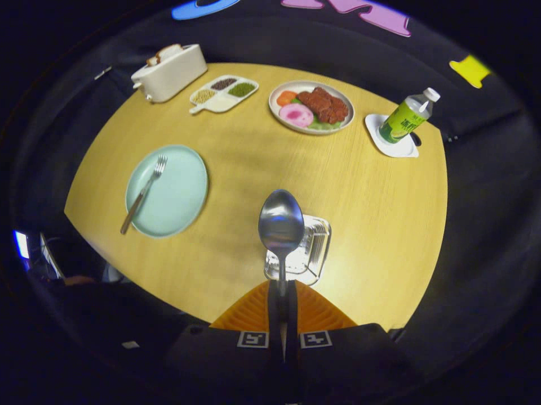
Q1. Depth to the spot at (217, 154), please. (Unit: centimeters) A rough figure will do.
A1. 36 centimeters

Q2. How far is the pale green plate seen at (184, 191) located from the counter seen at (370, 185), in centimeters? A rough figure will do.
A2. 37 centimeters

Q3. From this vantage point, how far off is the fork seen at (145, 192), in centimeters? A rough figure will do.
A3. 33 centimeters

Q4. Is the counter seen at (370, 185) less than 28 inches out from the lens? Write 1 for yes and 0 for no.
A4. 1

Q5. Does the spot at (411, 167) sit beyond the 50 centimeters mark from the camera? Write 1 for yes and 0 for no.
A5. 0

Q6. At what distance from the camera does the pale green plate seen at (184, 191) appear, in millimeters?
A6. 336 millimeters

